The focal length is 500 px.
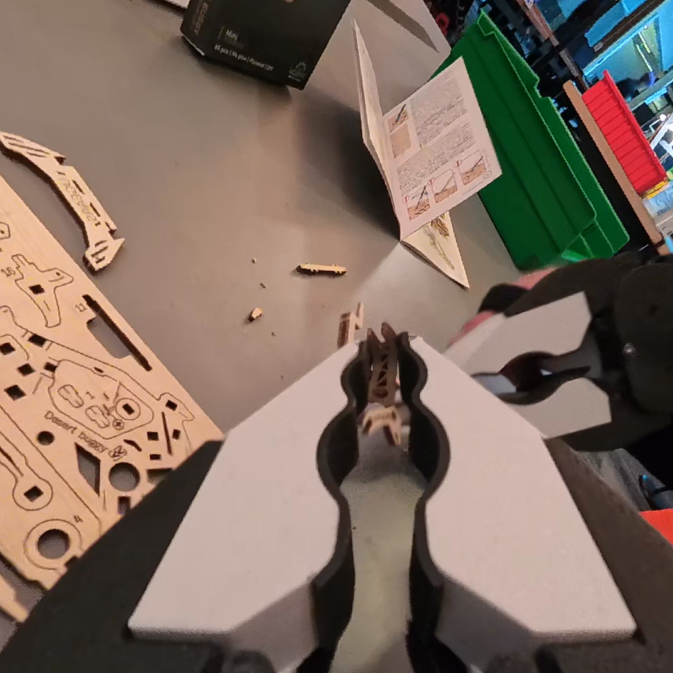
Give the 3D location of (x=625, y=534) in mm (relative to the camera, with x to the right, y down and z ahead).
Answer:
(44, 30, 68)

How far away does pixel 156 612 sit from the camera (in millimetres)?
64

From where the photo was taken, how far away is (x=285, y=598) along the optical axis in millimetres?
64

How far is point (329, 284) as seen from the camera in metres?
0.305

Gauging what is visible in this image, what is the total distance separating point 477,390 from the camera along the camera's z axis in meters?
0.105

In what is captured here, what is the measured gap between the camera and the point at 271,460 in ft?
0.293

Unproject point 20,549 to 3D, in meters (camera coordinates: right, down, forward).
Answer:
(-0.081, 0.058, 0.134)

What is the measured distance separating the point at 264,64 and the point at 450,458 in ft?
1.095

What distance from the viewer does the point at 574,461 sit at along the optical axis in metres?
0.083

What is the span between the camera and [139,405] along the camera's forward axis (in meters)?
0.179

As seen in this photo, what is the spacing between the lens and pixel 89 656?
5.9cm

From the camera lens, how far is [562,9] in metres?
5.170

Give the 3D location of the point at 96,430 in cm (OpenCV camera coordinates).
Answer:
(-7.4, 3.2, 16.5)
